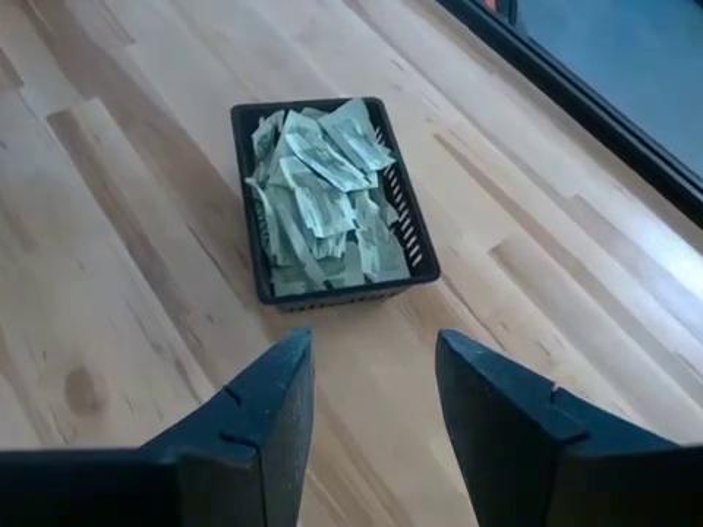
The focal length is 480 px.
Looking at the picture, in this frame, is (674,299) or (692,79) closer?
(674,299)

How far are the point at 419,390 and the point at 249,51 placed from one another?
1.106 feet

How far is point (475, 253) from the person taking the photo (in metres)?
0.37

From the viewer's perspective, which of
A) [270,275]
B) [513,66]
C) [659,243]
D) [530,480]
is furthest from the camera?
[513,66]

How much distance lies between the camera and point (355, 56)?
0.46m

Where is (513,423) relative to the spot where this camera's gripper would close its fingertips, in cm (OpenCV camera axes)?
(1.7, 0.5, -3.9)

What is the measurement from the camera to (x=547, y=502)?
63 millimetres

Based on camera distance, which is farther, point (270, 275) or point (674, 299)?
point (674, 299)

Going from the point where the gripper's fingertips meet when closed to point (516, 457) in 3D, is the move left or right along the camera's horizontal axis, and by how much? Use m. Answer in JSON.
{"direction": "right", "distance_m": 0.017}

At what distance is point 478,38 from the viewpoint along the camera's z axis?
1.645 ft

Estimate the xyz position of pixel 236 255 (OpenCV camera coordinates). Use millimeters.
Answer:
(-82, -6, 338)

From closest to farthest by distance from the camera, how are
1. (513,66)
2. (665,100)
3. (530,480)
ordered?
1. (530,480)
2. (513,66)
3. (665,100)

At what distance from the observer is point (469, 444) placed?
8.7cm

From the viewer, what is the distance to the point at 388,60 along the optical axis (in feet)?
1.52

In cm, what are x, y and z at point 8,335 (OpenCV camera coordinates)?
(-21.4, 4.5, 28.8)

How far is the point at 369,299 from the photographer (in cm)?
33.2

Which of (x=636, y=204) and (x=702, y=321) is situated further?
(x=636, y=204)

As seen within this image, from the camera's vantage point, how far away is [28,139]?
0.36m

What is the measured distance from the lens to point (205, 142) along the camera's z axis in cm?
38.2

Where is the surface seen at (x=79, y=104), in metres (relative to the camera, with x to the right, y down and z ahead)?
(-0.223, -0.130, 0.381)

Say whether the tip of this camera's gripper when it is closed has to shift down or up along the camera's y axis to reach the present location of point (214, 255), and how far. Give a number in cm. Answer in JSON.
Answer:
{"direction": "up", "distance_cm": 2.4}

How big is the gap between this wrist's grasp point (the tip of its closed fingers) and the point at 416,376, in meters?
0.22

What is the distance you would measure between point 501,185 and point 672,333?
17.2 centimetres

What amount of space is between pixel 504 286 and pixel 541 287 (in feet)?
0.10

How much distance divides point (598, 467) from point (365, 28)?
1.646ft

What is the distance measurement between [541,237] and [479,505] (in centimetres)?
33.7

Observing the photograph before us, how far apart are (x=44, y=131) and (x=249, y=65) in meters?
0.18
